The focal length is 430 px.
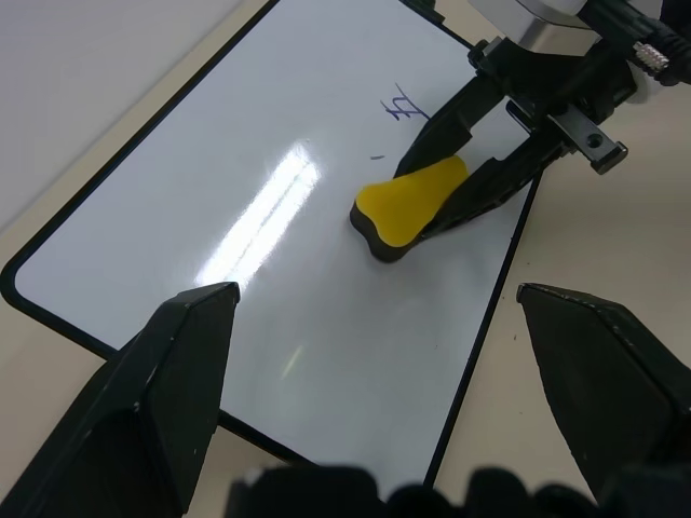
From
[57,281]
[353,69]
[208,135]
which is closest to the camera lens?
[57,281]

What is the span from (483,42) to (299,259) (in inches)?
5.34

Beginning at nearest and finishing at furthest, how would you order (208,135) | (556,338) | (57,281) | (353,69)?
(556,338), (57,281), (208,135), (353,69)

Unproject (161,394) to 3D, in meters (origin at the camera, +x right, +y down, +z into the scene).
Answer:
(-0.028, 0.020, 0.063)

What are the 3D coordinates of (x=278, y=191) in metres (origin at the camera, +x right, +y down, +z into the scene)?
(-0.033, -0.034, 0.210)

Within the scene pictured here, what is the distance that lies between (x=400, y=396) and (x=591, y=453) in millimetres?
124

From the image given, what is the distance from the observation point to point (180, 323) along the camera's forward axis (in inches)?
2.84

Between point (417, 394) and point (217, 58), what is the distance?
200 mm

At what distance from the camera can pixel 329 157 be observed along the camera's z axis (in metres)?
0.23

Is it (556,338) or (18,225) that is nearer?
(556,338)

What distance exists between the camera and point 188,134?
204 millimetres

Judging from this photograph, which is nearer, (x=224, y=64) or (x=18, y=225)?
(x=18, y=225)

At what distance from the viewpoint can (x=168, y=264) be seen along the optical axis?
18.2 cm

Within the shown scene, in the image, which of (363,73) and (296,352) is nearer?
(296,352)

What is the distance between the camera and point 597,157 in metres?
0.17

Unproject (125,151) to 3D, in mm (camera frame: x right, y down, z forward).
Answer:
(-100, -50, 192)

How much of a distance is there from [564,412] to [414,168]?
5.80 inches

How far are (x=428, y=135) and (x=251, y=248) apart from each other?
0.10 m

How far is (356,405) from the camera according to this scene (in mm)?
189

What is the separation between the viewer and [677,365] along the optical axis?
0.212 feet

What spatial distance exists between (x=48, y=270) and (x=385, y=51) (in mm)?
219

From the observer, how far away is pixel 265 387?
0.18m

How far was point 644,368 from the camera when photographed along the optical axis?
2.56 inches
